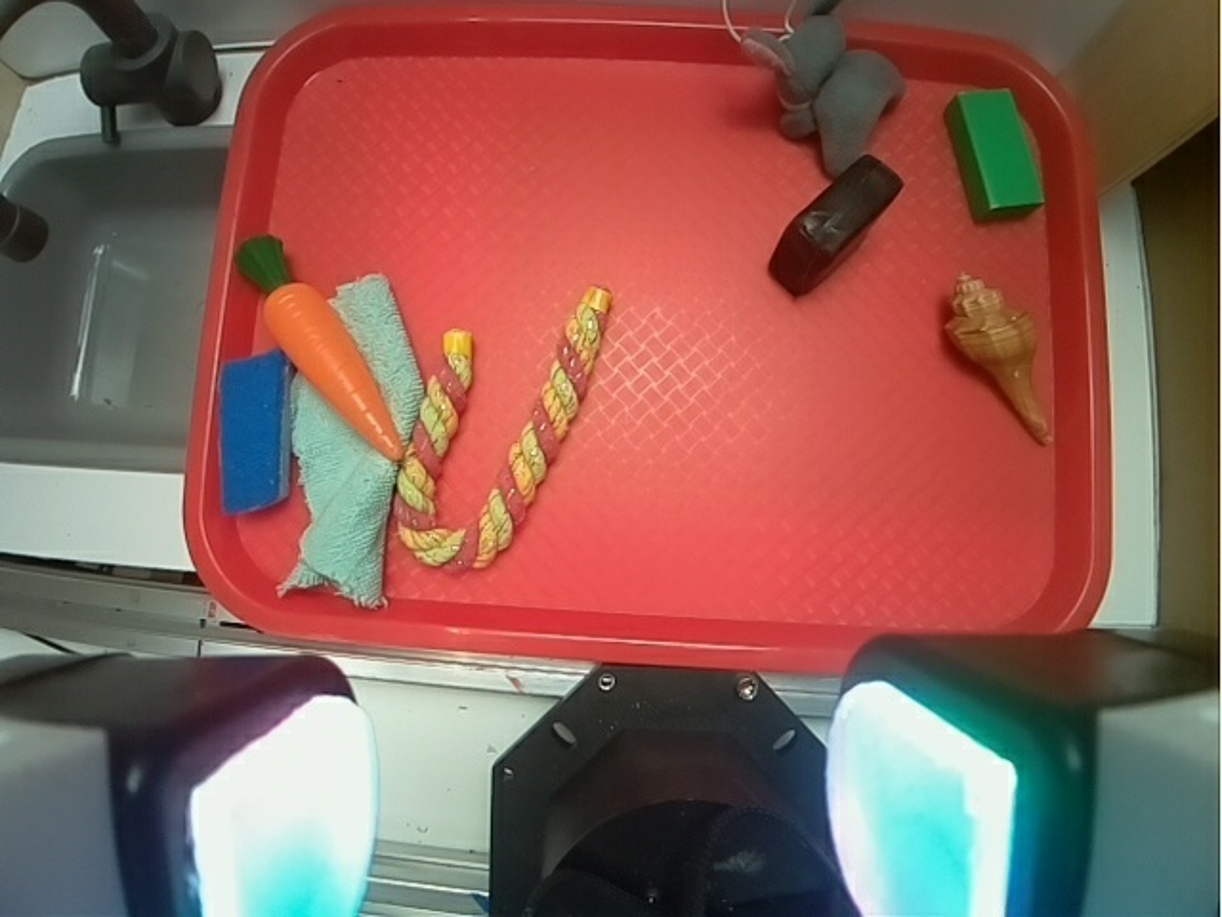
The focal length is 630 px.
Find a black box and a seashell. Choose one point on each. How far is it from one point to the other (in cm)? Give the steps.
Black box: at (835, 226), depth ≈ 24.3 cm
Seashell: at (999, 350), depth ≈ 25.3 cm
Offset across the image ≈ 8.8 cm
Depth offset = 25.3 - 24.3 = 1.0 cm
Total distance = √(offset across the image² + depth offset²) = √(8.8² + 1.0²) = 8.9 cm
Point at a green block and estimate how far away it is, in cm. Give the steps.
Pixel: (995, 153)
Edges: (957, 164), (1032, 143)
Apparent span = √((1032 - 957)² + (164 - 143)²) = 78 px
True span ≈ 3.5 cm
Depth = focal length × true span / apparent span = 630 × 3.5 / 78 = 28.3 cm
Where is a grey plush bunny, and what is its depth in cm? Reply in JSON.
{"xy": [831, 81], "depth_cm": 26.1}
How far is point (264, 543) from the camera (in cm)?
28.2
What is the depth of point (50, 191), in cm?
30.9
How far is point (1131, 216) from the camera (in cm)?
28.6
